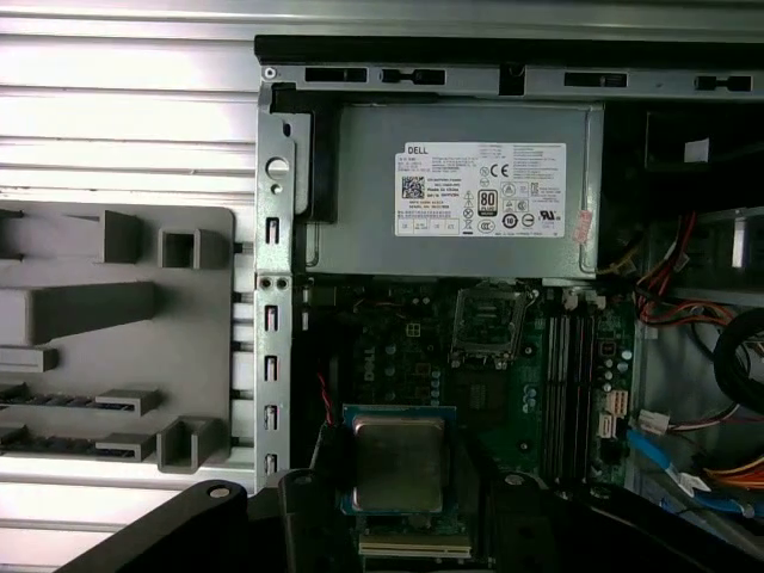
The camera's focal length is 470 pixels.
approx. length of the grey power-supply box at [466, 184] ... 119 millimeters
